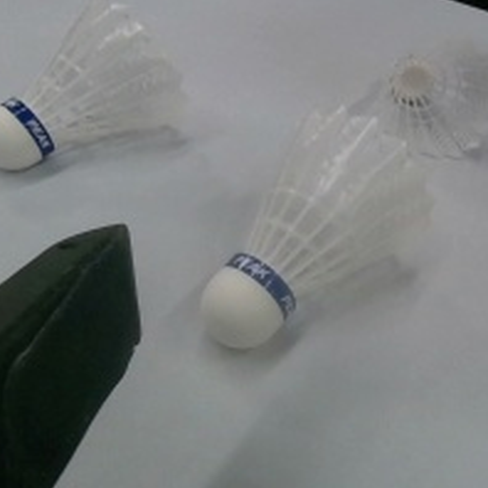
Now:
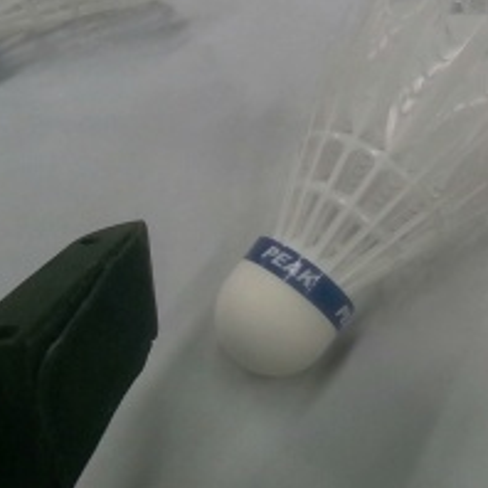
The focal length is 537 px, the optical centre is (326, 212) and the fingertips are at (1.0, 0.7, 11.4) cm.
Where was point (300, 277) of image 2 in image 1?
[260, 273]
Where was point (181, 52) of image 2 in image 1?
[183, 158]
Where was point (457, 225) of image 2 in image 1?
[367, 249]
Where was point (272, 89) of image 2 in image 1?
[246, 182]
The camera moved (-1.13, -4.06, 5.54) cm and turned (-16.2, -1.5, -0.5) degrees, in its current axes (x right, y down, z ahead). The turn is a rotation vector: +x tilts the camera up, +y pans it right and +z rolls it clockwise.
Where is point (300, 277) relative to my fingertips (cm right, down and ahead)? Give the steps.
In image 1: (260, 273)
Lens distortion: small
Without the rotation = (260, 273) rotated by (16.2, 1.5, 0.5) degrees = (274, 120)
Parallax in y = 120 - 277 = -157 px
Pixels from centre = 120 - 212 = -92 px
Depth = (focal length * move down - pixels from centre * move ahead) / parallax = (537 * (-4.06) - (-92) * 5.54) / (-157) = (-2180.22 - (-509.68)) / (-157) = -1670.54 / (-157) = 10.6 cm
Right of the camera = (x - centre x) * depth / focal length = (300 - 326) * 10.6 / 537 = -0.5 cm
Down from the camera = (y - centre y) * depth / focal length = (277 - 212) * 10.6 / 537 = 1.3 cm
From the fingertips = (right, down, depth) - fingertips = (-0.5, 1.3, 10.6) - (1.0, 0.7, 11.4) = (-1.5, 0.6, -0.8) cm
Between the fingers? yes
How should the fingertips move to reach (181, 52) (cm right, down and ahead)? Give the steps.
In image 1: (183, 158)
Lens distortion: small
Without the rotation = (183, 158) rotated by (16.2, 1.5, 0.5) degrees = (189, -5)
Parallax in y = -5 - 52 = -57 px
Pixels from centre = -5 - 212 = -217 px
Depth = (focal length * move down - pixels from centre * move ahead) / parallax = (537 * (-4.06) - (-217) * 5.54) / (-57) = (-2180.22 - (-1202.18)) / (-57) = -978.04 / (-57) = 17.2 cm
Right of the camera = (x - centre x) * depth / focal length = (181 - 326) * 17.2 / 537 = -4.6 cm
Down from the camera = (y - centre y) * depth / focal length = (52 - 212) * 17.2 / 537 = -5.1 cm
From the fingertips = (right, down, depth) - fingertips = (-4.6, -5.1, 17.2) - (1.0, 0.7, 11.4) = (-5.6, -5.8, 5.8) cm
Between the fingers? no
